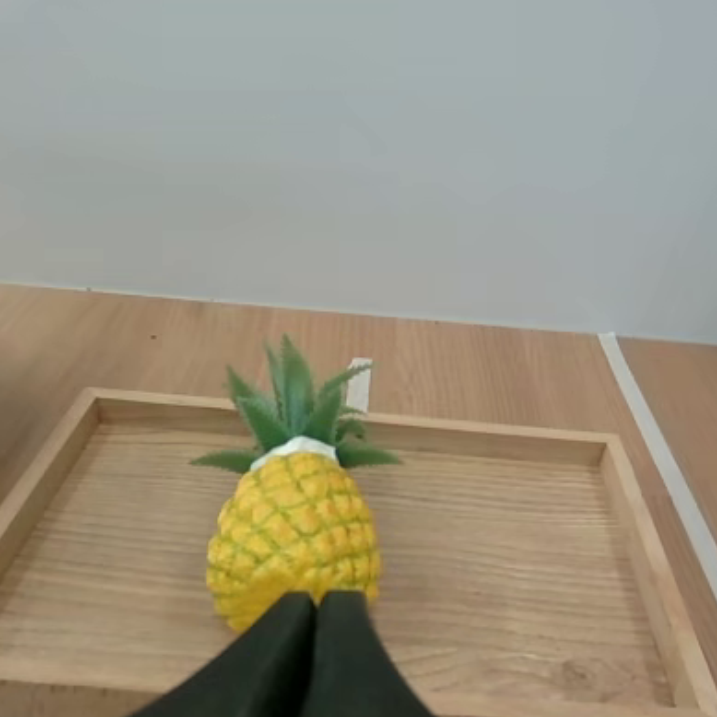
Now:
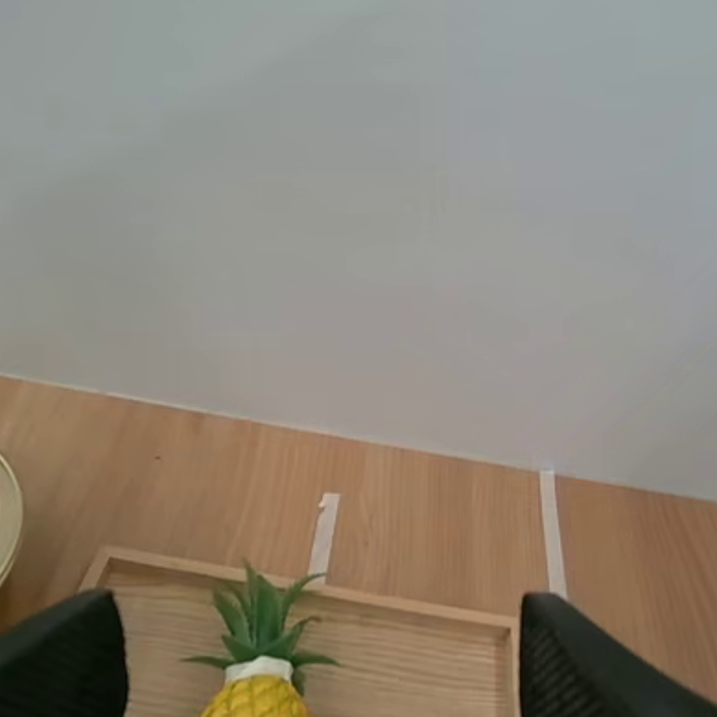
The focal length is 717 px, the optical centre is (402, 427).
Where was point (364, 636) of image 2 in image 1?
[423, 470]
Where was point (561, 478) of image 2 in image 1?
[624, 339]
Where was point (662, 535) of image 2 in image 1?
out of view
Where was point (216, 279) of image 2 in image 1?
[211, 106]
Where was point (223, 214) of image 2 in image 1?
[215, 13]
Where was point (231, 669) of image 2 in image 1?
[257, 462]
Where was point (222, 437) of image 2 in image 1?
[228, 319]
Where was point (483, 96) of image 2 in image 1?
out of view
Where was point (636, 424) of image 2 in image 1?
[705, 253]
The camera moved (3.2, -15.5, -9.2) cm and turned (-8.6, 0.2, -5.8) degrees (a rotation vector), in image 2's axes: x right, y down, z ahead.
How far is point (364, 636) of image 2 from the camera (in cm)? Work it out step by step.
Match in image 1: (423, 470)
Lens distortion: small
Corrected for the turn = (423, 470) rotated by (8.6, -0.2, 5.8) degrees = (422, 364)
Parallax in y = 364 - 636 = -272 px
Pixels from centre = 364 - 427 = -63 px
Depth = (focal length * move down - pixels from centre * move ahead) / parallax = (717 * (-15.5) - (-63) * (-9.2)) / (-272) = (-11113.5 - 579.6) / (-272) = -11693.1 / (-272) = 43.0 cm
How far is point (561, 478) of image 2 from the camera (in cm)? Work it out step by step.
Match in image 1: (624, 339)
Lens distortion: small
Corrected for the turn = (624, 339) rotated by (8.6, -0.2, 5.8) degrees = (641, 251)
Parallax in y = 251 - 478 = -227 px
Pixels from centre = 251 - 427 = -176 px
Depth = (focal length * move down - pixels from centre * move ahead) / parallax = (717 * (-15.5) - (-176) * (-9.2)) / (-227) = (-11113.5 - 1619.2) / (-227) = -12732.7 / (-227) = 56.1 cm
